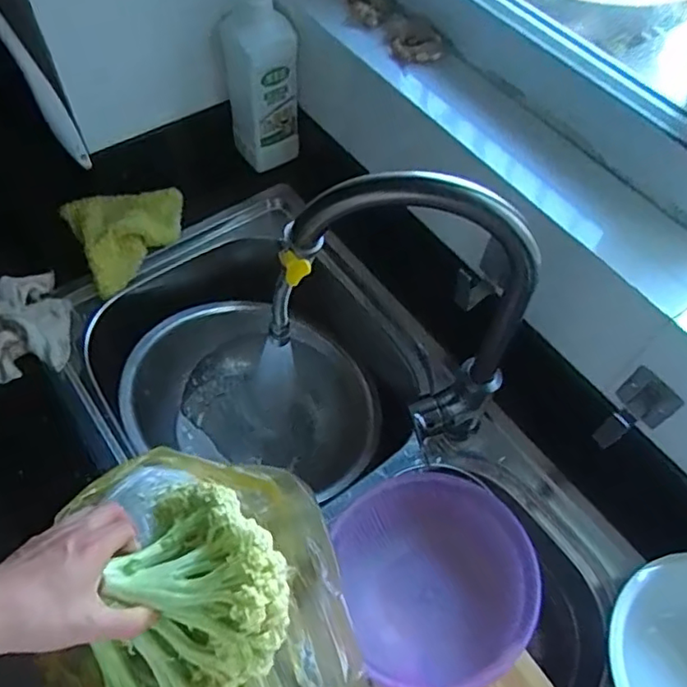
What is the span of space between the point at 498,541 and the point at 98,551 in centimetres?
40.3

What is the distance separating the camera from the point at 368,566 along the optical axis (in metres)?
0.665

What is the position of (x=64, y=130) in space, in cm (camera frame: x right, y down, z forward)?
(-33.9, -25.9, 72.3)

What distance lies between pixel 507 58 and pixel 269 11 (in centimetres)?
28.4

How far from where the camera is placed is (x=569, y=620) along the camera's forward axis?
712 millimetres

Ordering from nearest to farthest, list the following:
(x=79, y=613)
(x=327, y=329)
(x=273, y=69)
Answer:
(x=79, y=613) → (x=273, y=69) → (x=327, y=329)

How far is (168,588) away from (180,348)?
50.3 centimetres

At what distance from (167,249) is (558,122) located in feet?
1.672

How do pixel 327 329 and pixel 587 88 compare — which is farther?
pixel 327 329

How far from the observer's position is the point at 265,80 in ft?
2.487

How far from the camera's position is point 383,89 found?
0.797 meters

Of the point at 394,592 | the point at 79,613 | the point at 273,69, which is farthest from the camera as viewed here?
the point at 273,69

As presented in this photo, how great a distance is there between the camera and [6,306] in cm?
71.0

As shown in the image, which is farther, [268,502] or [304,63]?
[304,63]

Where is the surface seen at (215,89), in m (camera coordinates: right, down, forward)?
(-0.174, -0.346, 0.809)

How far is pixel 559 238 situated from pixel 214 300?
1.663 feet

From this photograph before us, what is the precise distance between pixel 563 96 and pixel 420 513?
0.473 metres

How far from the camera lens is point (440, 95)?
0.682 meters

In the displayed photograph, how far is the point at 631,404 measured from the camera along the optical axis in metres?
0.591

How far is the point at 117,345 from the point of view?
88.2cm

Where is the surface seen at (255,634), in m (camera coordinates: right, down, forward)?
(-0.059, 0.196, 0.400)

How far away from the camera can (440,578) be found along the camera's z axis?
63.7 cm

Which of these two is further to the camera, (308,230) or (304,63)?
(304,63)
